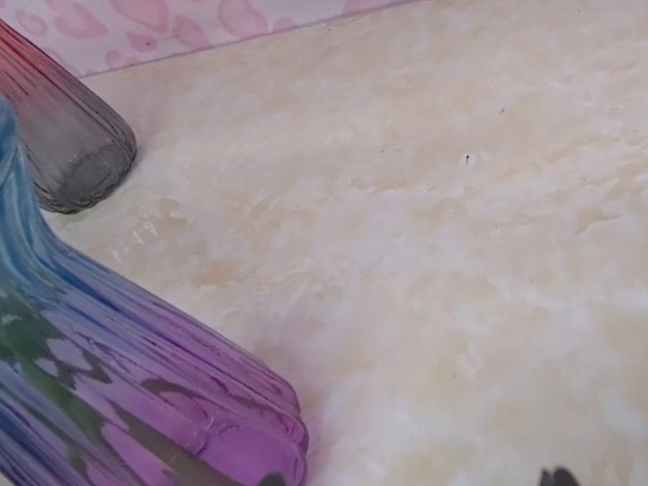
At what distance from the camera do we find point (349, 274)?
1.306 feet

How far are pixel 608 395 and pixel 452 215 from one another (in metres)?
0.15

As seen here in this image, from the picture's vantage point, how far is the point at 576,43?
1.398ft

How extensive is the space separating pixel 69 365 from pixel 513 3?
43.4 centimetres

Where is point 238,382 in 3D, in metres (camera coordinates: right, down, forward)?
(-0.035, 0.055, 0.283)

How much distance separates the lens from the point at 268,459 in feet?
0.97

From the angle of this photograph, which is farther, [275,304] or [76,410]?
[275,304]

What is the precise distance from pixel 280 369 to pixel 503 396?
137 millimetres

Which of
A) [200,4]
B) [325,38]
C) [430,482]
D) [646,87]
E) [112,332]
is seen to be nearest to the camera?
[112,332]

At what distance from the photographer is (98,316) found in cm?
23.5

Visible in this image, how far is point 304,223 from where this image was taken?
17.56 inches

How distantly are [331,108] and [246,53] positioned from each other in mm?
175

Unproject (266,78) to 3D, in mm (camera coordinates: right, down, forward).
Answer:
(-53, -153, 595)

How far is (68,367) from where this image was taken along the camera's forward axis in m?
0.23

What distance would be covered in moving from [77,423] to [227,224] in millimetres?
261

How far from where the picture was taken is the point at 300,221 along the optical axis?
450 millimetres

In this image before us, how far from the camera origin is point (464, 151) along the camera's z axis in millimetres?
415

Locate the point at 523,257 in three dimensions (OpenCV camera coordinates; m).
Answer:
(0.118, 0.007, 0.345)

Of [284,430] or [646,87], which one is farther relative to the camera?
[646,87]

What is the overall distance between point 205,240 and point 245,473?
231 millimetres

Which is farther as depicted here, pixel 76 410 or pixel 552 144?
pixel 552 144

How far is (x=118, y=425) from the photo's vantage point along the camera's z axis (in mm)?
243

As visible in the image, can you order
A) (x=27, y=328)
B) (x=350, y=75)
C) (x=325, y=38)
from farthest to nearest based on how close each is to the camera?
1. (x=325, y=38)
2. (x=350, y=75)
3. (x=27, y=328)
